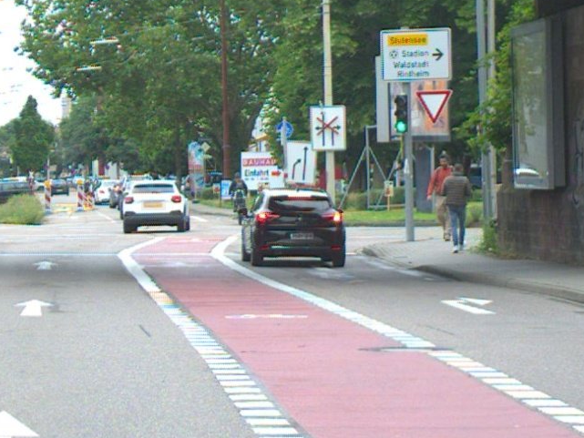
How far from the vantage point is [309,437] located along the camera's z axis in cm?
1795

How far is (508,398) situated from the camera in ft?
68.1

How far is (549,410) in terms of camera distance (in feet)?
65.1

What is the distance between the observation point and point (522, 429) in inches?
725
